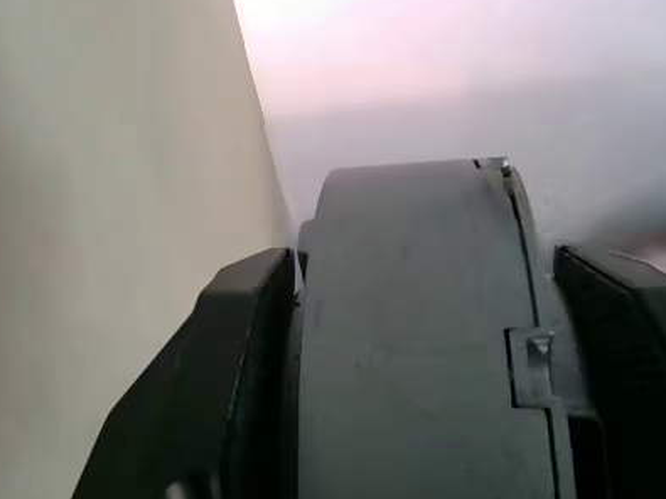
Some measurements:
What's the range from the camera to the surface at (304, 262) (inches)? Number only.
3.7
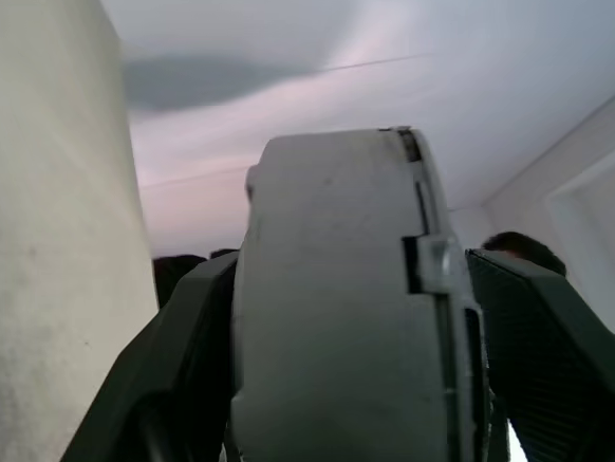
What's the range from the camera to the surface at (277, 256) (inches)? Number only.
2.8
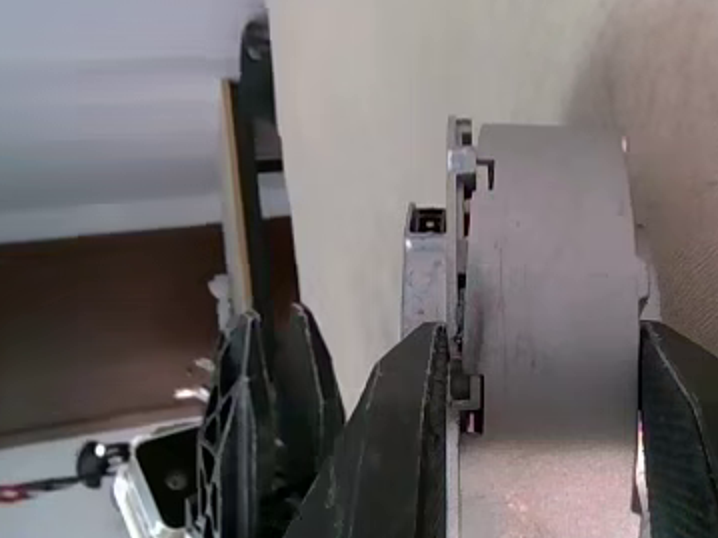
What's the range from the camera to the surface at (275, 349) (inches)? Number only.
9.2
